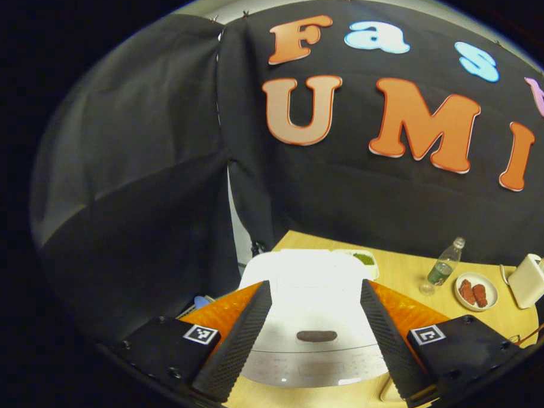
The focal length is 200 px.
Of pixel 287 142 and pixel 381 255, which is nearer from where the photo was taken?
pixel 381 255

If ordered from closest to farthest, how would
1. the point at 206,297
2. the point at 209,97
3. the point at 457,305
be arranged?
the point at 457,305, the point at 209,97, the point at 206,297

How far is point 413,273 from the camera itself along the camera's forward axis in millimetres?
457

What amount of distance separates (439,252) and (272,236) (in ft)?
2.787

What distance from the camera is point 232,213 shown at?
103.3 centimetres

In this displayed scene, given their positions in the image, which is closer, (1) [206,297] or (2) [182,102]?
(2) [182,102]

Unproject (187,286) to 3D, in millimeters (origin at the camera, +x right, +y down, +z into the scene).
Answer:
(-439, 438, 792)

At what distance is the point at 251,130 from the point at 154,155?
0.428 metres

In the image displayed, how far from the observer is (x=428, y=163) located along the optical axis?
0.435 meters

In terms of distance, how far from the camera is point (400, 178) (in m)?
0.511

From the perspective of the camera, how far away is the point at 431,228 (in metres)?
0.504

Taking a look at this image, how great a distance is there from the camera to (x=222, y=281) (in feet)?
3.469

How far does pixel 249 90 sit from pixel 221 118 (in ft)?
0.633

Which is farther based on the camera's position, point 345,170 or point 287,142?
point 287,142

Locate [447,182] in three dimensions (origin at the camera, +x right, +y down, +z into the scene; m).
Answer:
(0.554, -0.089, 0.418)

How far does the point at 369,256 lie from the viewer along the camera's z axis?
1.840ft

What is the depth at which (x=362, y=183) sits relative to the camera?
596mm

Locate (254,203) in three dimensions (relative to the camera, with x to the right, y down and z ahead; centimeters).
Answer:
(-9.0, -0.2, 97.4)

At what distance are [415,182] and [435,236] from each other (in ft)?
0.860

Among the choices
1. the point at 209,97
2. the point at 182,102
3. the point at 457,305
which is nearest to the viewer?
the point at 457,305

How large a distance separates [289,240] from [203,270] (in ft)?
1.683

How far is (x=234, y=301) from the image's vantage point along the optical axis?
0.386ft

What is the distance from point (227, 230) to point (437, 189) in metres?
0.984
